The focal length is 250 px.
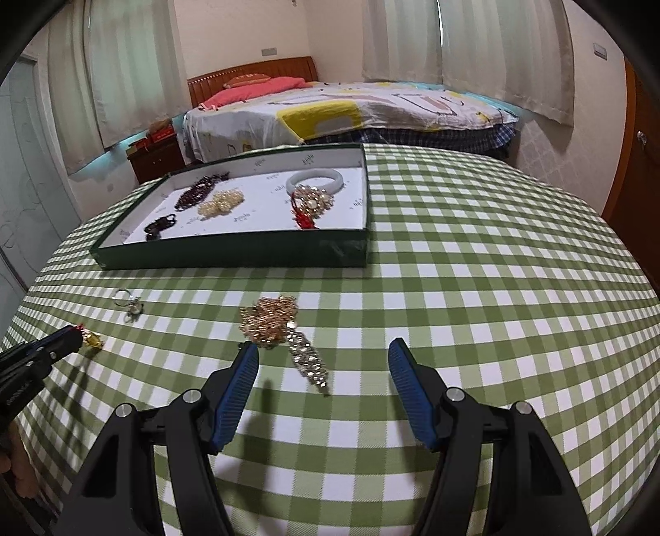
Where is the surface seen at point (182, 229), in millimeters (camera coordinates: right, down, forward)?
(-167, -64, 263)

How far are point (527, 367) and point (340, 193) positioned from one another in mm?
244

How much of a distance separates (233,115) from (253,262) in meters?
0.747

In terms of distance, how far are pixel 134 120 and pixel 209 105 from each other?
0.748 meters

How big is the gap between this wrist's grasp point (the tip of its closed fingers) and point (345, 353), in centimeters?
1.7

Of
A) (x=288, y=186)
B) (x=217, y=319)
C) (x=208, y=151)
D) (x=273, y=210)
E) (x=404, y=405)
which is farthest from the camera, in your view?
(x=208, y=151)

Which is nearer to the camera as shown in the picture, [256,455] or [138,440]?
[138,440]

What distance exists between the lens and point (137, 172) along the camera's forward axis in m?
1.520

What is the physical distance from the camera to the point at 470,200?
25.0 centimetres

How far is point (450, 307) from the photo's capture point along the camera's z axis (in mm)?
153

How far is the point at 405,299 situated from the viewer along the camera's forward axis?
162 mm

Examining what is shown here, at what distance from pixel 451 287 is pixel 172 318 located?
0.693 feet

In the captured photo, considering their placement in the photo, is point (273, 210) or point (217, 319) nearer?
point (217, 319)

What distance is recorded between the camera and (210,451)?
5.9cm

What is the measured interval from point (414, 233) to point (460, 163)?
1.018ft

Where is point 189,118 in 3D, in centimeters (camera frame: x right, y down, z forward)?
(-108.1, -133.7, 152.2)

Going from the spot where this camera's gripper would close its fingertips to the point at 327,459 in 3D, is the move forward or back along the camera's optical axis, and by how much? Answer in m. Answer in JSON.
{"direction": "back", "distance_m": 0.030}

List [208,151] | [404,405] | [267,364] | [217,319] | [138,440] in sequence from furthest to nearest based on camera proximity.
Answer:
1. [208,151]
2. [217,319]
3. [267,364]
4. [404,405]
5. [138,440]

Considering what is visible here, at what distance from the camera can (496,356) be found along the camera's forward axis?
0.123m

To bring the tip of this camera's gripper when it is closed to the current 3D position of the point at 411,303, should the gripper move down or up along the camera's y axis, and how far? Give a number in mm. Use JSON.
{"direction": "up", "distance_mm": 23}

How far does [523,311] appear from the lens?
0.140 m

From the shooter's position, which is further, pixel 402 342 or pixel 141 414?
pixel 402 342

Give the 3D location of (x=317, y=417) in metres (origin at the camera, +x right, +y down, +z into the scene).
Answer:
(-0.002, 0.069, 0.116)

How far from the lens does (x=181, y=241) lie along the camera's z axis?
0.607ft

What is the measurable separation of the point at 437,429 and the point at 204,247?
195 mm

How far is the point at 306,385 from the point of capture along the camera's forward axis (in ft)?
0.424

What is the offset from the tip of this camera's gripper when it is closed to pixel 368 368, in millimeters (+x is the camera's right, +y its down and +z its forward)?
(24, 11, 3)
